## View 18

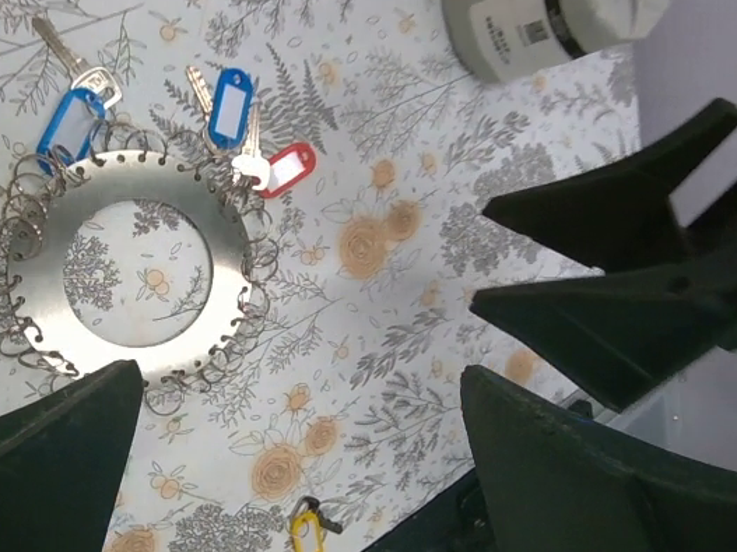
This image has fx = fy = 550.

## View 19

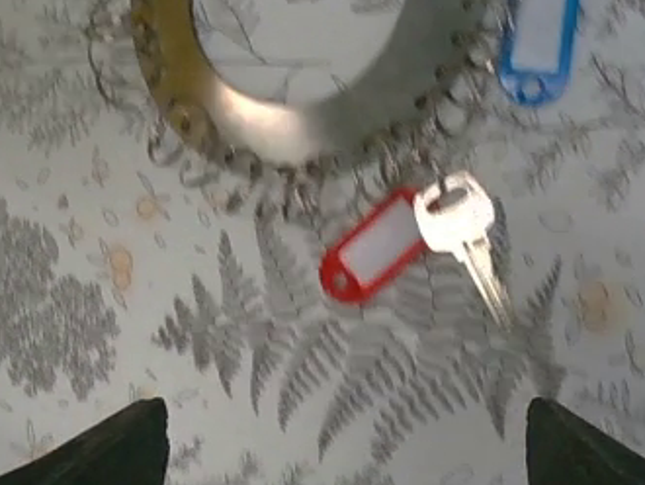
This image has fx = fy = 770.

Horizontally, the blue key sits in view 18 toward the left.
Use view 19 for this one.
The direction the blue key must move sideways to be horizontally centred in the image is left.
